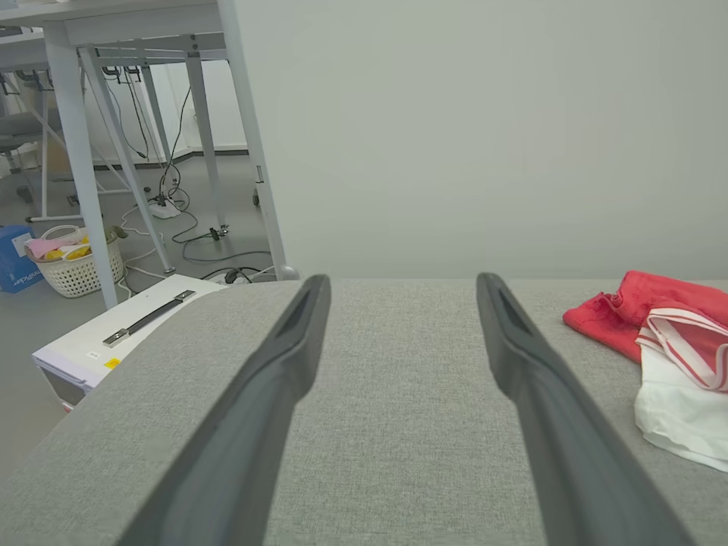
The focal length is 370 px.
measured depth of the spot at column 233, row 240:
1580 mm.
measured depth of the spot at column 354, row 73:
568 mm.
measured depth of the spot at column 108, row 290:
1045 mm.
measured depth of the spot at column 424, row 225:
674 mm.
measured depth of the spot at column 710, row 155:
510 mm.
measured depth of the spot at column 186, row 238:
1633 mm.
